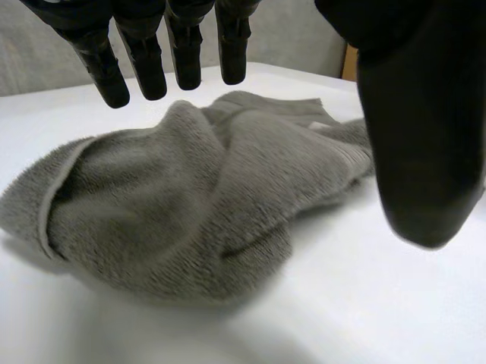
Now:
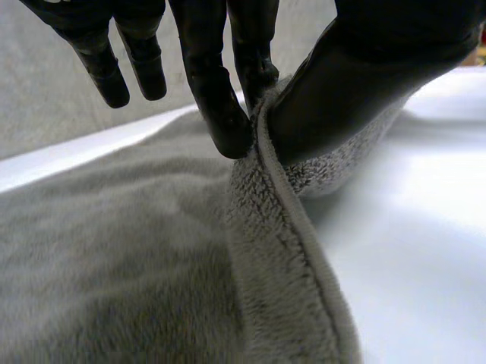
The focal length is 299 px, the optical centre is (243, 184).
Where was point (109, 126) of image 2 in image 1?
[25, 90]
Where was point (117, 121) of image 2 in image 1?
[34, 86]
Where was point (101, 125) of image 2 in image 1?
[14, 88]
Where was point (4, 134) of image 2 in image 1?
out of view
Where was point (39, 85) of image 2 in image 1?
out of view
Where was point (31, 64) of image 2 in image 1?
out of view
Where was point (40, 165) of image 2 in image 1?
out of view
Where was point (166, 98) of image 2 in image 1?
hidden
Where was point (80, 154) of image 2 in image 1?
out of view
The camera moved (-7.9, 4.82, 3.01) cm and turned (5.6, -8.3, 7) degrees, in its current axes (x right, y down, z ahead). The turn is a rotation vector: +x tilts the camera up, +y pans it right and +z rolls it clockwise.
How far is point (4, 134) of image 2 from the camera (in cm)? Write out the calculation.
Same point in image 1: out of view, so can't triangulate
Depth ≈ 54.8 cm
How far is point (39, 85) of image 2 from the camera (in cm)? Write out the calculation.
Same point in image 1: out of view, so can't triangulate
Depth ≈ 56.2 cm
